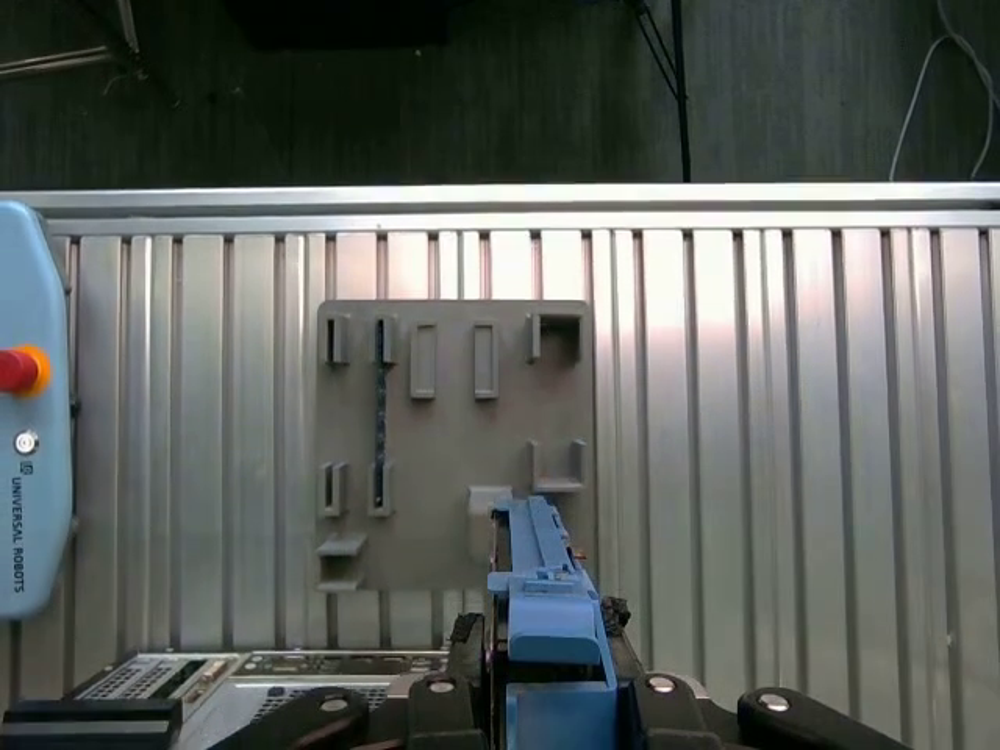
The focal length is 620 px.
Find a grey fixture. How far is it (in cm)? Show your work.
Pixel: (455, 424)
Endpoints: (453, 302), (457, 586)
Span in the image = sqrt((457 - 453)^2 + (586 - 302)^2) = 284 px
True span ≈ 21.2 cm
Depth = focal length * true span / span in the image = 620 * 21.2 / 284 = 46.3 cm
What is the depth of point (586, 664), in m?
0.122
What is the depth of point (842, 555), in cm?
47.5
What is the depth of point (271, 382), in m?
0.468
